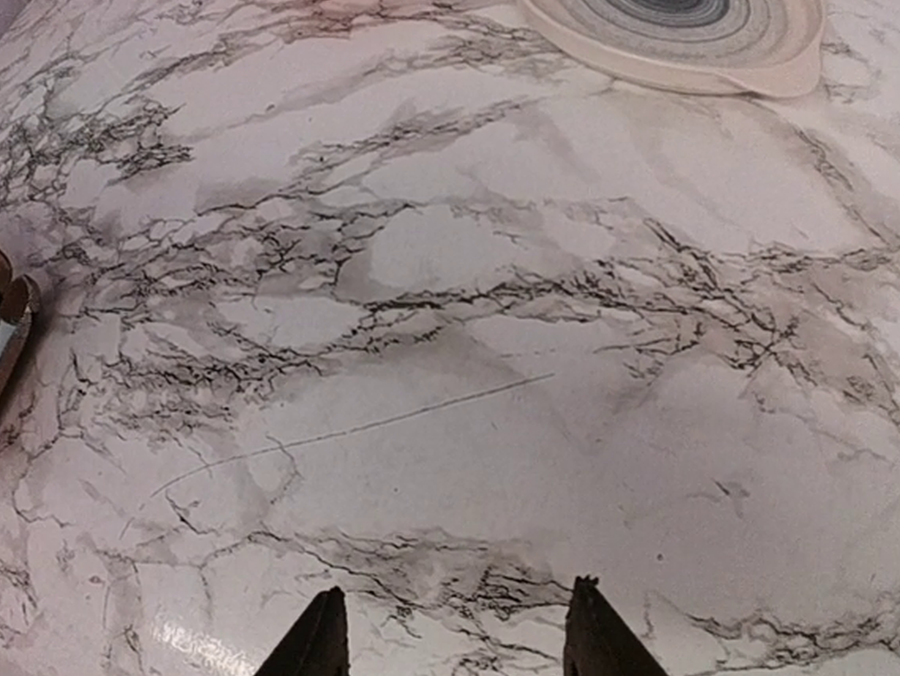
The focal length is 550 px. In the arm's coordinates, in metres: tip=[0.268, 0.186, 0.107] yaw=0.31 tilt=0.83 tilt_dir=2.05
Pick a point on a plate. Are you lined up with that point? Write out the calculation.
Plate: pixel (700, 29)
Spot straight below the gripper: (502, 578)
Gap right in the image ≈ 0.123 m
Gap up in the image ≈ 0.258 m
Image right, in the arm's axes = (cos(yaw), sin(yaw)) = (cos(0.31), sin(0.31)) = (0.952, 0.305)
Image up, in the arm's axes = (-sin(yaw), cos(yaw)) = (-0.305, 0.952)
Move = gap right × image right + gap up × image up = 0.123 × (0.952, 0.305) + 0.258 × (-0.305, 0.952) = (0.038, 0.283) m
Target = tip + move = (0.268, 0.186) + (0.038, 0.283) = (0.306, 0.469) m
Length of the move = √(0.038² + 0.283²) = 0.286 m
Lined up (within 0.02 m)? 0.286 ≥ 0.02, so no
